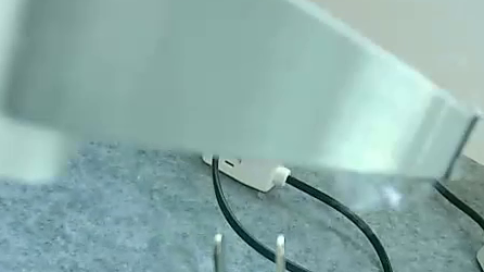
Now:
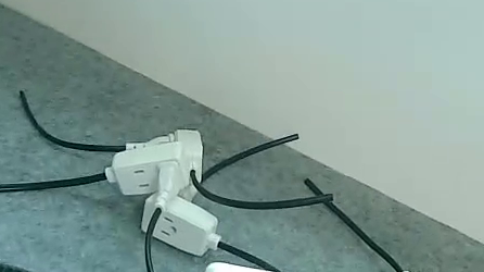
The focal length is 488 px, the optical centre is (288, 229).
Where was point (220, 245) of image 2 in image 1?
[289, 180]
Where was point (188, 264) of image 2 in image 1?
[251, 200]
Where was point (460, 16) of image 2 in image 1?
out of view
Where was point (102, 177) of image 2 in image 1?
hidden
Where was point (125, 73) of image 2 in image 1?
hidden
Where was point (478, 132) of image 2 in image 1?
out of view
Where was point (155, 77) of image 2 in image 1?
hidden
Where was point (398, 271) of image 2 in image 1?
out of view
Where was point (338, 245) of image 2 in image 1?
[413, 198]
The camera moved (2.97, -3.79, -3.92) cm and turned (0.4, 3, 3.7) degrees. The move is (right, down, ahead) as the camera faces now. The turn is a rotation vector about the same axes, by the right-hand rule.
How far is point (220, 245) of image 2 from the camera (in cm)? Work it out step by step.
In image 1: (289, 180)
Lens distortion: small
Without the rotation = (289, 180) rotated by (-0.4, -3, -3.7) degrees = (260, 184)
Shift in y = 184 − 245 = -61 px
Pixels from centre = 184 − 229 = -45 px
Depth = (focal length × move down − pixels from centre × move ahead) ÷ shift = (488 × (-3.79) − (-45) × (-3.92)) ÷ (-61) = (-1849.52 − 176.4) ÷ (-61) = -2025.92 ÷ (-61) = 33.2 cm
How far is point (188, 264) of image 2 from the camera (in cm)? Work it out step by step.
In image 1: (251, 200)
Lens distortion: small
Without the rotation = (251, 200) rotated by (-0.4, -3, -3.7) degrees = (224, 207)
Shift in y = 207 − 264 = -57 px
Pixels from centre = 207 − 229 = -22 px
Depth = (focal length × move down − pixels from centre × move ahead) ÷ shift = (488 × (-3.79) − (-22) × (-3.92)) ÷ (-57) = (-1849.52 − 86.24) ÷ (-57) = -1935.76 ÷ (-57) = 34.0 cm
